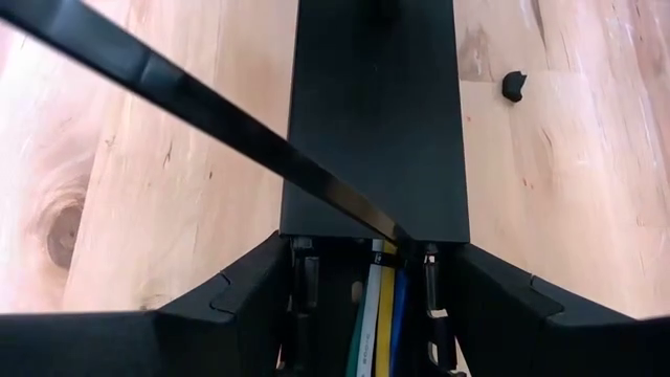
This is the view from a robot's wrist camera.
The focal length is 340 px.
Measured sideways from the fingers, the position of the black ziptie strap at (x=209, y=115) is 2.7 centimetres to the left.
